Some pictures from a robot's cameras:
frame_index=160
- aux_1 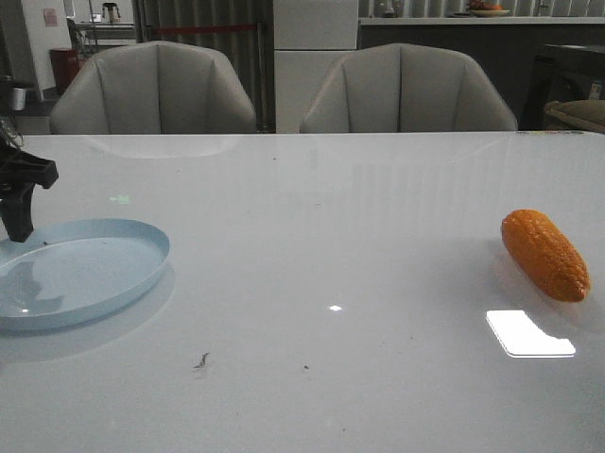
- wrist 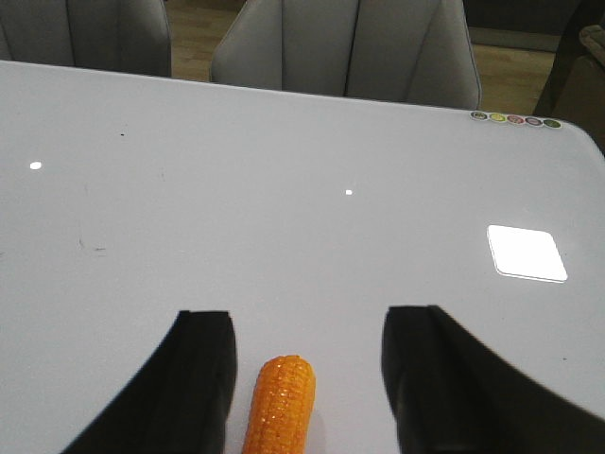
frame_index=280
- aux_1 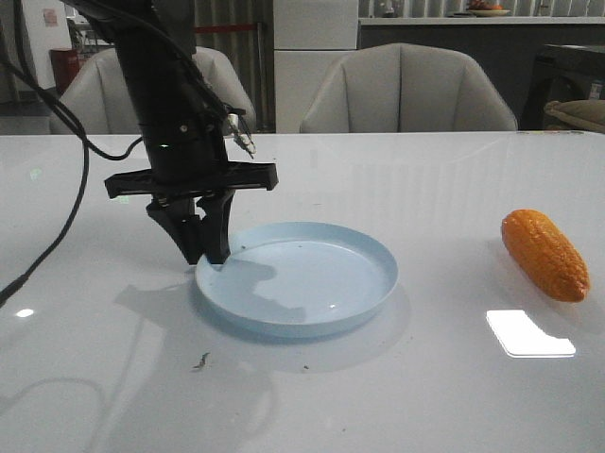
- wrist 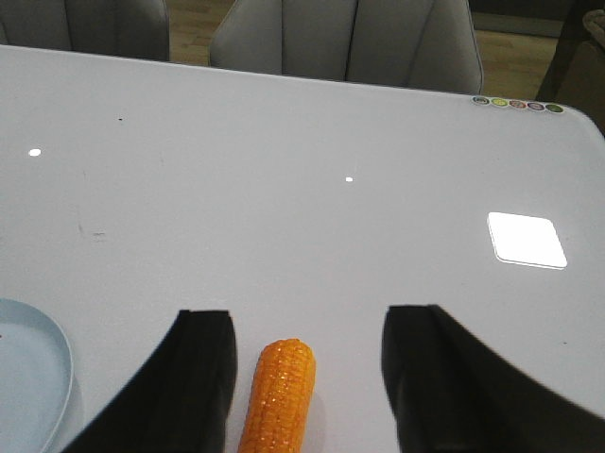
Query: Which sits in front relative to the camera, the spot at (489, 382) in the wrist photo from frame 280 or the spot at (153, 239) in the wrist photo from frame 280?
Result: the spot at (489, 382) in the wrist photo from frame 280
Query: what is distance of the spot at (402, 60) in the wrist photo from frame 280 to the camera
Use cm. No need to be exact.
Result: approx. 84 cm
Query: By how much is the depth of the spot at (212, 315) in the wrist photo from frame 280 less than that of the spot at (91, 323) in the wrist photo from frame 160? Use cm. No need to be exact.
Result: 30 cm
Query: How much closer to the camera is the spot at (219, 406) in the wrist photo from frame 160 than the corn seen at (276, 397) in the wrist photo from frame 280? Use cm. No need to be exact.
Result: 22 cm
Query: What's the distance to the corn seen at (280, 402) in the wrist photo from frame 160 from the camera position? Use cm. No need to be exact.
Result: approx. 32 cm
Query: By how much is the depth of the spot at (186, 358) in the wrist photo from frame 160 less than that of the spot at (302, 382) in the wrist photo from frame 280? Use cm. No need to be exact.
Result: 23 cm
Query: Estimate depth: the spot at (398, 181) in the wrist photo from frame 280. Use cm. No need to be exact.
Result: approx. 57 cm
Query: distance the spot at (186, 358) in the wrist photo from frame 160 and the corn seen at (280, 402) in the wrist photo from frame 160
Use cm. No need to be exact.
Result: approx. 25 cm
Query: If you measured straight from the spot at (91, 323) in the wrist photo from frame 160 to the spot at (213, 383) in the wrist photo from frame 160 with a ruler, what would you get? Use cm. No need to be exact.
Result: approx. 37 cm
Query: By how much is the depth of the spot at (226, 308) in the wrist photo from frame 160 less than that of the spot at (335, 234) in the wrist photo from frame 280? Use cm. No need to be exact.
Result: 6 cm
